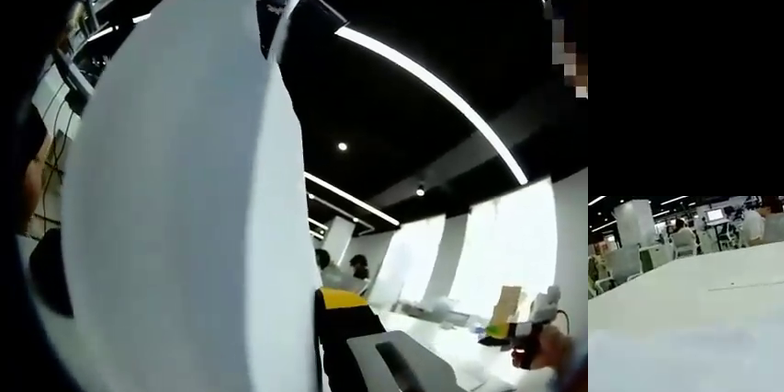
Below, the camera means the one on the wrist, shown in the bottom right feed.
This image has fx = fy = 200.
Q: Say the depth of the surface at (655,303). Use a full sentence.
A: The estimated depth of the surface at (655,303) from the camera is 0.504 metres.
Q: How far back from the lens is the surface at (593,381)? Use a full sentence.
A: The surface at (593,381) sits 0.230 metres from the camera.
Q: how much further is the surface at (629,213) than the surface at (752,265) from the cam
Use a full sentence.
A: Along the optical axis, the surface at (629,213) is offset behind the surface at (752,265) by 4.125 metres.
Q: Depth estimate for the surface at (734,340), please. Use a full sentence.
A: The camera sees the surface at (734,340) at a depth of 0.265 metres.
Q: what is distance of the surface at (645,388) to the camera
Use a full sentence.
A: The range from the camera to the surface at (645,388) is 0.208 metres.
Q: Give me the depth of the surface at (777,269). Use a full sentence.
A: In this image, the depth of the surface at (777,269) is roughly 0.508 metres.
